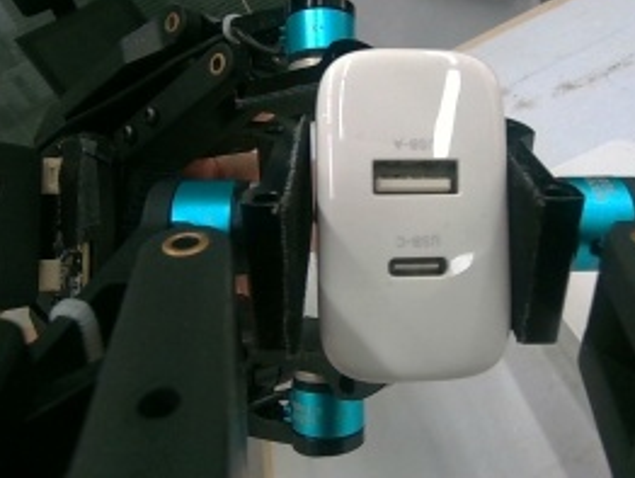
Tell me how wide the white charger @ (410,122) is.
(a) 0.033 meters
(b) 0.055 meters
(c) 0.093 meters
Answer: (a) 0.033 meters
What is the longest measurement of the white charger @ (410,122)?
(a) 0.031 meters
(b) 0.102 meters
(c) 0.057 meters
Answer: (c) 0.057 meters
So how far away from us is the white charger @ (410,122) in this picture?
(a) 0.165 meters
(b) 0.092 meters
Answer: (b) 0.092 meters
